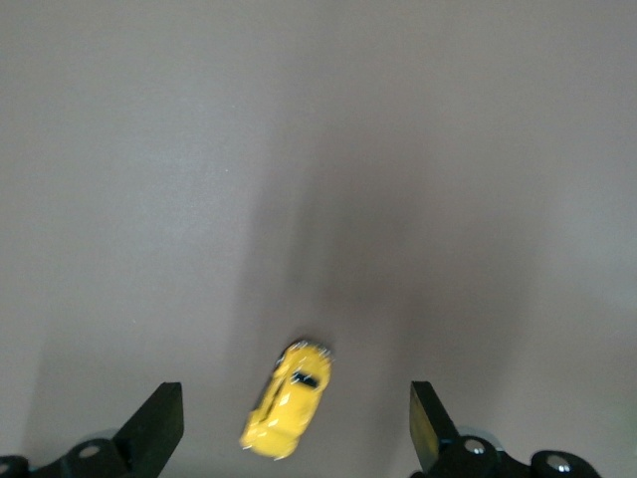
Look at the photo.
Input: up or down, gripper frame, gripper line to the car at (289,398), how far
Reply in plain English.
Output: Looking through the wrist camera, the vertical separation between the gripper's forward line and the car at (289,398) is 0.081 meters down.
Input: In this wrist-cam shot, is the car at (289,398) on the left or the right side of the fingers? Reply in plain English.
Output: To grasp the car at (289,398), the jaws have to slide left.
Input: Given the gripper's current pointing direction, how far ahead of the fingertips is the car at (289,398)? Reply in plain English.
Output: The approach depth from the fingertips to the car at (289,398) is about 0.150 meters.
